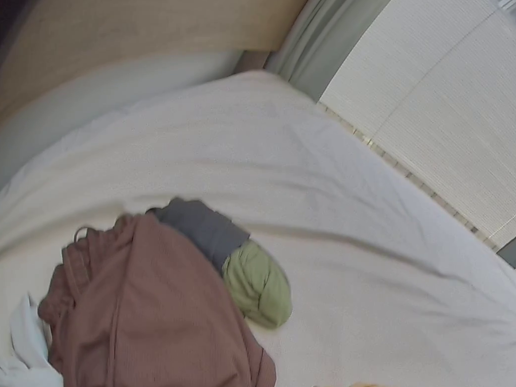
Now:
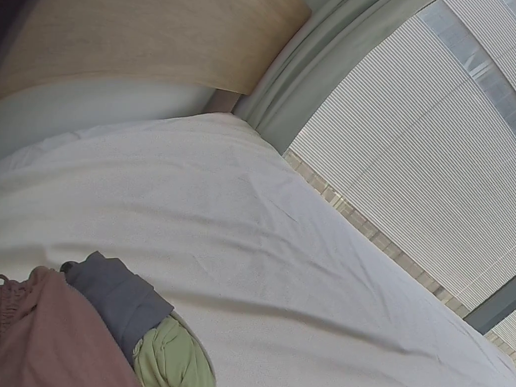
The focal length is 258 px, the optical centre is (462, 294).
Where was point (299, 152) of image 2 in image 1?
[331, 99]
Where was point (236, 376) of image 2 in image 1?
[304, 287]
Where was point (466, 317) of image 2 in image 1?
[499, 251]
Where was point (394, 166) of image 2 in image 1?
[426, 105]
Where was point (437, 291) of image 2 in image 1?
[471, 226]
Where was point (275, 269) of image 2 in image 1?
[327, 203]
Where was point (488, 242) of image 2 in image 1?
out of view
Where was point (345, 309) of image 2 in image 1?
[388, 236]
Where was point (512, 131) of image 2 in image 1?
out of view
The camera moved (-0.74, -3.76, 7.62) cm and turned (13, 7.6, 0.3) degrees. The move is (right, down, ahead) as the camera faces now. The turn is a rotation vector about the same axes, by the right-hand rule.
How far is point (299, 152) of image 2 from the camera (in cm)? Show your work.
In image 1: (331, 99)
Lens distortion: too large to triangulate
Depth ≈ 89.3 cm
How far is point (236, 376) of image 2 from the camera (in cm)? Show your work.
In image 1: (304, 287)
Lens distortion: too large to triangulate
Depth ≈ 27.6 cm
